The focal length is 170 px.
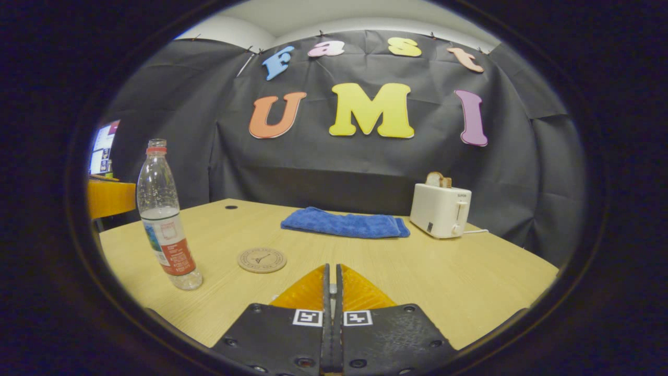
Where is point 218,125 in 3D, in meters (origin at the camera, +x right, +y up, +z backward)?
(-0.720, 0.574, -0.817)

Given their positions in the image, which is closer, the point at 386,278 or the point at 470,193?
the point at 386,278

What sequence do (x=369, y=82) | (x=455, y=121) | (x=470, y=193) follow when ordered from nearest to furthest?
(x=470, y=193), (x=455, y=121), (x=369, y=82)

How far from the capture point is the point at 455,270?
24.8cm

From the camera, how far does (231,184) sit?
3.029 ft

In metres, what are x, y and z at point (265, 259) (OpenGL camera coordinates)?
(-0.122, -0.116, -0.290)

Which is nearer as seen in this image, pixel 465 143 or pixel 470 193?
pixel 470 193

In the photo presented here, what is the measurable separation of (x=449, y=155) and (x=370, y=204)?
1.426 ft

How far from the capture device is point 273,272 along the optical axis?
25.5 cm

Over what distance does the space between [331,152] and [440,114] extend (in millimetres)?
543

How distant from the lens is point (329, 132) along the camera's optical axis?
726mm

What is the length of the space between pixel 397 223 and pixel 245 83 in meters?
1.30

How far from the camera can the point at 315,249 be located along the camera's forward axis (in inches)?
14.40

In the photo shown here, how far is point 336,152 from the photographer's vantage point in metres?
0.73

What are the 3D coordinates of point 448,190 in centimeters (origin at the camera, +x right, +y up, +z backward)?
(32.9, 4.3, -40.4)

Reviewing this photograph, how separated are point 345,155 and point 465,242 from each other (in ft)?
1.97

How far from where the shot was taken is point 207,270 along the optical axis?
8.54 inches

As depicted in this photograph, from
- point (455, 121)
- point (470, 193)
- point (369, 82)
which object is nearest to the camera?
point (470, 193)

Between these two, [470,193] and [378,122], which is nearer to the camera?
[470,193]

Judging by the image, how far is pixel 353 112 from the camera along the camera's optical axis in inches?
26.59

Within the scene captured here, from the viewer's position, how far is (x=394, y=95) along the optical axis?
1.952ft

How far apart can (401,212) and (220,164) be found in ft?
3.49

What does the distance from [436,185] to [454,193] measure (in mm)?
123
